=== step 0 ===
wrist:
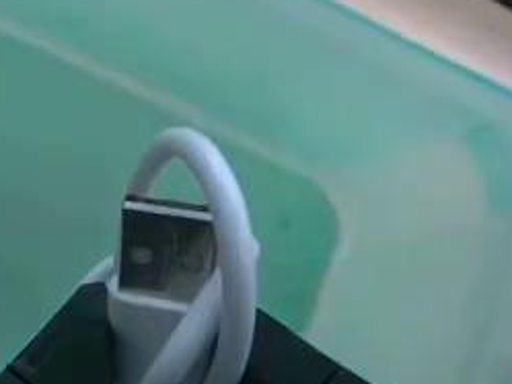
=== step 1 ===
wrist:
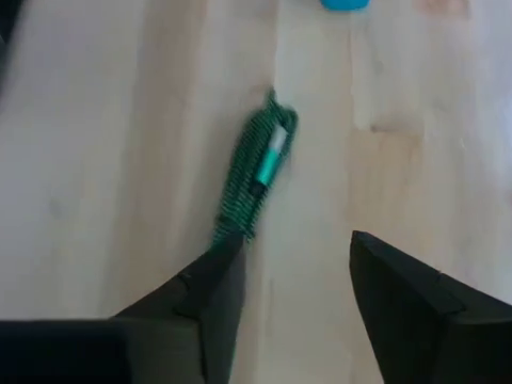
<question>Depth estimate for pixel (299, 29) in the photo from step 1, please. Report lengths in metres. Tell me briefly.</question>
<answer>0.212 m from the camera.</answer>
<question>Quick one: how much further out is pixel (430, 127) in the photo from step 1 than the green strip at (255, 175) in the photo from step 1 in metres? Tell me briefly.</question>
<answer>0.040 m behind.</answer>
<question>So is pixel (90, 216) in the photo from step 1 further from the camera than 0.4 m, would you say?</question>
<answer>nope</answer>
